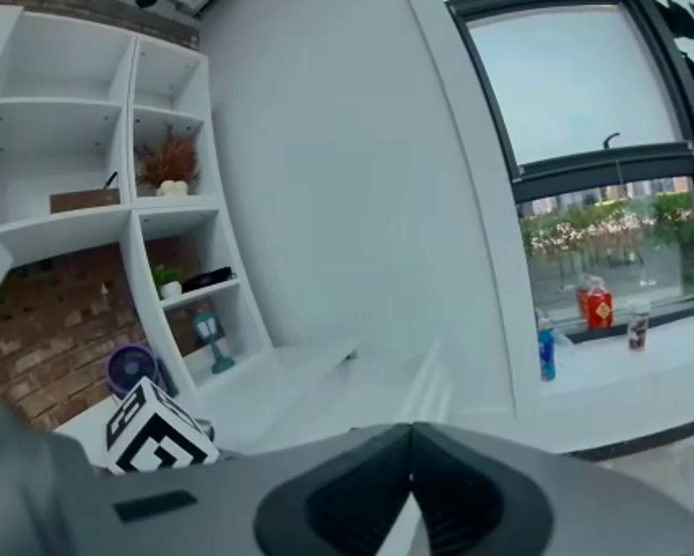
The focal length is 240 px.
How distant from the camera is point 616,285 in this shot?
608 mm

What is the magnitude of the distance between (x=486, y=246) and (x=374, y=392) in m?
0.485

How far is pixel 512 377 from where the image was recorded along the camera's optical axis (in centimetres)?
58.4

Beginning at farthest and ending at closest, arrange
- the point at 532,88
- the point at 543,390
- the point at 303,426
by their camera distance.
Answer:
the point at 532,88 > the point at 543,390 > the point at 303,426

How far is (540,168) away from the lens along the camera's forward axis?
25.78 inches

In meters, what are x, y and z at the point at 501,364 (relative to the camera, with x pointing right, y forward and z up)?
(0.457, 0.608, -0.264)

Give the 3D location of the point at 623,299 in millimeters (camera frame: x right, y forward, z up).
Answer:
(1103, 591, -64)

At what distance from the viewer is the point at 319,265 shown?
815 mm

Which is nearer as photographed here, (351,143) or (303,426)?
(303,426)

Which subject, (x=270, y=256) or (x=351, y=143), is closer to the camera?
(x=351, y=143)

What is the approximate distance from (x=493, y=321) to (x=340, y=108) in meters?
0.793

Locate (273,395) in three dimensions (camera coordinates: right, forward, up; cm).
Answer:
(-15.4, 46.7, -22.9)

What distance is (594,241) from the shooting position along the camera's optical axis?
0.639 m

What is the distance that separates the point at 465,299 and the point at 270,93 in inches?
38.19

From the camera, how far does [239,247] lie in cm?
96.0

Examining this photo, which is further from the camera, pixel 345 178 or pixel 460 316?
pixel 345 178

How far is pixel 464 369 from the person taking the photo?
663mm

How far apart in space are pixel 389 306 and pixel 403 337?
10.9cm

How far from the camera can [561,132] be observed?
595mm

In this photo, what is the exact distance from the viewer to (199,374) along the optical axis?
28.32 inches

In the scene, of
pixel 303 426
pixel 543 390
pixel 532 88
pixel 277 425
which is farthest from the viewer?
pixel 532 88

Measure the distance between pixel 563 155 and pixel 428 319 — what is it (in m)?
0.774

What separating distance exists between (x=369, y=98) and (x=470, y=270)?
0.591 meters
